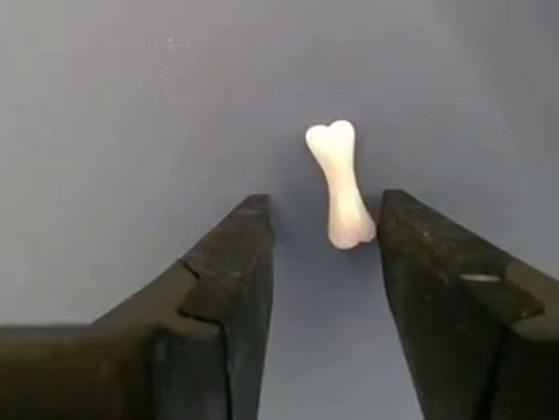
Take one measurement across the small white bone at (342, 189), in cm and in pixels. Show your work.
Real size: about 2.5 cm
Edges: (327, 124), (356, 244)
Apparent size = sqrt((356 - 327)^2 + (244 - 124)^2) = 123 px
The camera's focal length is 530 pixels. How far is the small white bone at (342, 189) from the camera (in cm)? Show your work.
Distance = focal length * real size / apparent size = 530 * 2.5 / 123 = 10.8 cm
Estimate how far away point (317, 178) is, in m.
0.105
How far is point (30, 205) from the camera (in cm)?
10.6
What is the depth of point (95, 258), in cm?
10.6
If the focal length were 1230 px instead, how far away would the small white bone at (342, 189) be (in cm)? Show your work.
Distance = focal length * real size / apparent size = 1230 * 2.5 / 123 = 25.0 cm
